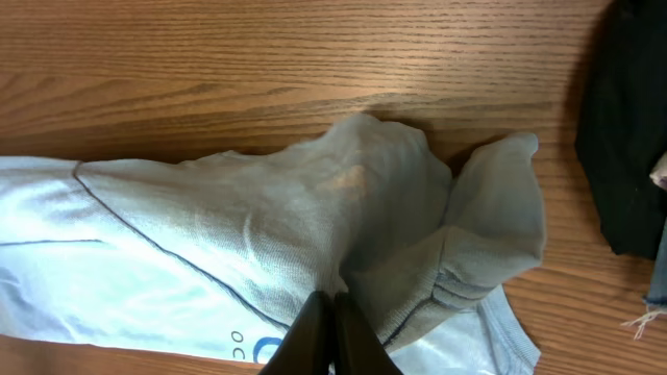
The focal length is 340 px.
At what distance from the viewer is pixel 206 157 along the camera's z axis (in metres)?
0.305

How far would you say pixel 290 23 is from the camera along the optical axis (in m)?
0.260

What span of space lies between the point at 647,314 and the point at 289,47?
12.00 inches

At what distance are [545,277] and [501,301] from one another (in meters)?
0.037

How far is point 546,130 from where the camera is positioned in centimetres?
23.0

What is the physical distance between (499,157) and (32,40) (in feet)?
1.458

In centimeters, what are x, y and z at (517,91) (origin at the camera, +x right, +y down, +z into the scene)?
(12.7, -6.5, 22.9)

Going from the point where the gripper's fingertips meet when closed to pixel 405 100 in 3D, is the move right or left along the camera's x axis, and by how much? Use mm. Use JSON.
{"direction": "right", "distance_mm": 56}

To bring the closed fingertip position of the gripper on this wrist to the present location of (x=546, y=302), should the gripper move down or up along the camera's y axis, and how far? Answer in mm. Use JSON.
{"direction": "down", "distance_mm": 56}

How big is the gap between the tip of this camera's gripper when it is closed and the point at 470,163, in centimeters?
18.3

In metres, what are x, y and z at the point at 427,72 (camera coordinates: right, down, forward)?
(0.070, -0.082, 0.242)

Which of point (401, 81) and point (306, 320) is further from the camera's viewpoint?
point (401, 81)

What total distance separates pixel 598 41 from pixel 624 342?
0.722ft

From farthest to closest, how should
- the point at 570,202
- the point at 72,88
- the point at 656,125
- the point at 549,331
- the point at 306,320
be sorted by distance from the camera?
the point at 72,88
the point at 549,331
the point at 570,202
the point at 656,125
the point at 306,320

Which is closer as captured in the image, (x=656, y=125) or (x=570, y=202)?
(x=656, y=125)

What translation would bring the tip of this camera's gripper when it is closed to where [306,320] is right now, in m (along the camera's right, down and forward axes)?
(-0.005, -0.006, -0.022)

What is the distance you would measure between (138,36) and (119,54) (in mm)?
29

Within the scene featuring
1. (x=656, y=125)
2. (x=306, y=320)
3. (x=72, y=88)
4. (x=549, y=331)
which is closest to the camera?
(x=306, y=320)

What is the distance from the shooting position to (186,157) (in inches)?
12.61

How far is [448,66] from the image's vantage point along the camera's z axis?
0.777 ft

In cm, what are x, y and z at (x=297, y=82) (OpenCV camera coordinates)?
(-2.6, -8.3, 27.1)

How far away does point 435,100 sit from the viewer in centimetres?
24.6

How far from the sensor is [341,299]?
0.085m

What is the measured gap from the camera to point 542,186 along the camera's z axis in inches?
9.46

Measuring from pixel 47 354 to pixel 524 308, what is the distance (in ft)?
2.029

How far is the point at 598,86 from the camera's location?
18.5 centimetres

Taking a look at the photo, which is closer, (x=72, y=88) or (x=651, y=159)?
(x=651, y=159)
